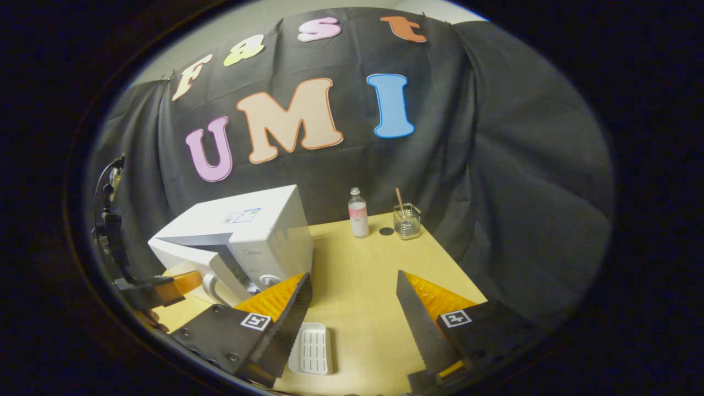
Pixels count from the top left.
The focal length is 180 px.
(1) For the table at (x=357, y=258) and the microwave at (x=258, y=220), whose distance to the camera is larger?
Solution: the table
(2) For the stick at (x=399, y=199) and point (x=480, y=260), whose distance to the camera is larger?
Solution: point (x=480, y=260)
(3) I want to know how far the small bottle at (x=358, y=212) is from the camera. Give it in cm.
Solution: 55.5 cm
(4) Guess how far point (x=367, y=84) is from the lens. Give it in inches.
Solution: 19.0 in
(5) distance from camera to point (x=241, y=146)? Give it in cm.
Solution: 53.7 cm
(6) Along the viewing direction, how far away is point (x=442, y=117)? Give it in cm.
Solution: 55.0 cm
